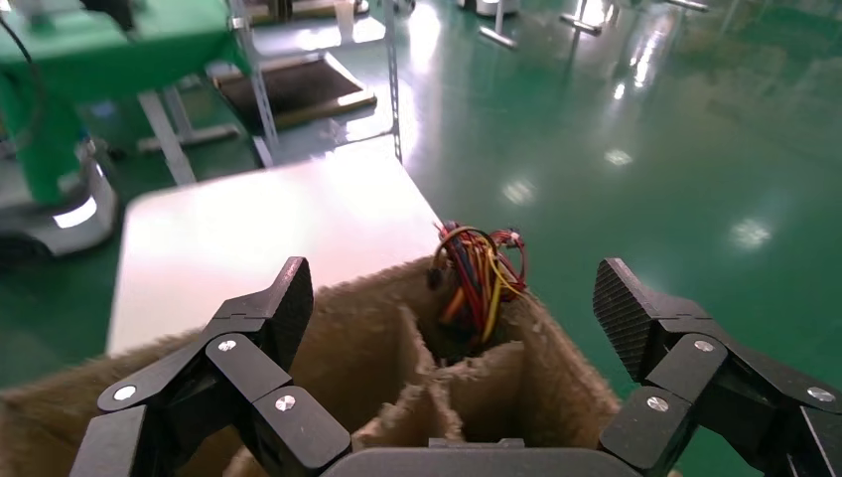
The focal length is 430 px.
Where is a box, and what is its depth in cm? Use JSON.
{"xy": [368, 347], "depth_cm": 41.6}
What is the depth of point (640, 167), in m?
2.19
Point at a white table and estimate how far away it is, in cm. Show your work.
Position in the image: (267, 219)
Endpoints: (117, 279), (415, 185)
Apparent size = √((415 - 117)² + (279 - 185)²) = 312 px
Physical size ≈ 59.6 cm
Distance from the camera = focal length × physical size / apparent size = 430 × 59.6 / 312 = 82.1 cm
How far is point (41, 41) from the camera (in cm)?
110.3
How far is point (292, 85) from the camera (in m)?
1.88
